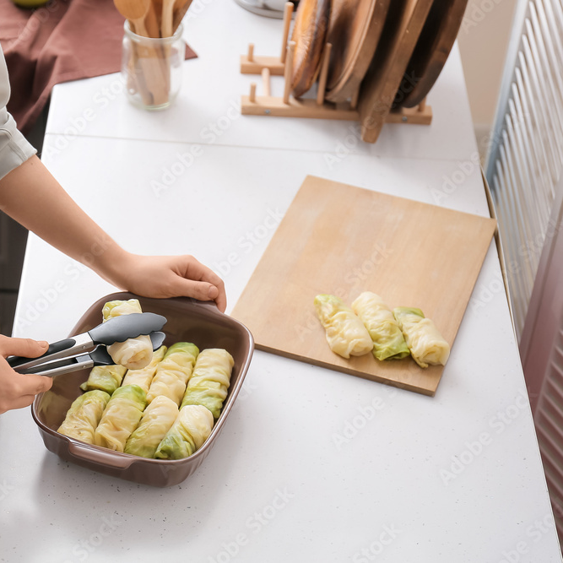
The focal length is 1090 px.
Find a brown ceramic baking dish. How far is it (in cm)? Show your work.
Location: (175, 330)
Edge pixels: (66, 460), (230, 316)
Size in pixels = √((230 − 66)² + (460 − 316)²) = 218 px
Physical size ≈ 26.5 cm
Depth = focal length × physical size / size in pixels = 1090 × 26.5 / 218 = 132.5 cm
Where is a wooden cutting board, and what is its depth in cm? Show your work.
Location: (359, 264)
Edge pixels: (237, 302), (488, 246)
Size in pixels = √((488 − 237)² + (302 − 246)²) = 257 px
Physical size ≈ 37.2 cm
Depth = focal length × physical size / size in pixels = 1090 × 37.2 / 257 = 157.8 cm
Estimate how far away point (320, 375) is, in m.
1.420
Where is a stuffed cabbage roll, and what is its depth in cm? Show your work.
Location: (210, 380)
Edge pixels: (202, 405), (220, 348)
Size in pixels = √((220 − 202)² + (405 − 348)²) = 60 px
Physical size ≈ 7.3 cm
Depth = focal length × physical size / size in pixels = 1090 × 7.3 / 60 = 132.6 cm
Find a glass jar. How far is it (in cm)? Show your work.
Location: (152, 67)
Edge pixels: (152, 109), (153, 38)
Size in pixels = √((153 − 152)² + (109 − 38)²) = 71 px
Physical size ≈ 12.1 cm
Depth = focal length × physical size / size in pixels = 1090 × 12.1 / 71 = 185.8 cm
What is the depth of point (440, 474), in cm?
129.7
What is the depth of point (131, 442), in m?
1.253
